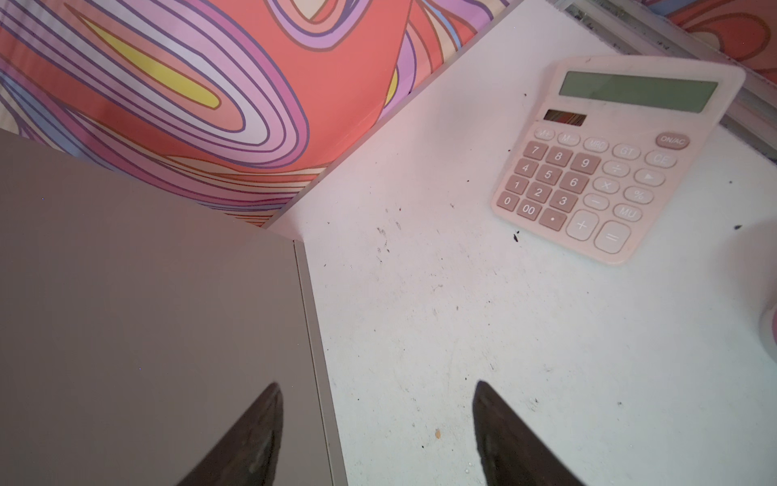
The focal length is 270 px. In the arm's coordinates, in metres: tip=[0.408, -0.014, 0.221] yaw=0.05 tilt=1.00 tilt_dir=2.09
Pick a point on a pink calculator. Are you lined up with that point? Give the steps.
Pink calculator: pixel (605, 152)
Where the gripper would land, going straight down: (498, 373)
Gap right in the image ≈ 0.119 m
Gap up in the image ≈ 0.163 m
Image right, in the arm's axes = (cos(yaw), sin(yaw)) = (cos(0.05), sin(0.05)) = (0.999, 0.050)
Image up, in the arm's axes = (-sin(yaw), cos(yaw)) = (-0.050, 0.999)
Move = gap right * image right + gap up * image up = 0.119 * (0.999, 0.050) + 0.163 * (-0.050, 0.999) = (0.111, 0.169) m
New position = tip + move = (0.408, -0.014) + (0.111, 0.169) = (0.519, 0.155) m
Distance to move = sqrt(0.111^2 + 0.169^2) = 0.202 m
Lined up (within 0.02 m)? 0.202 >= 0.02, so no
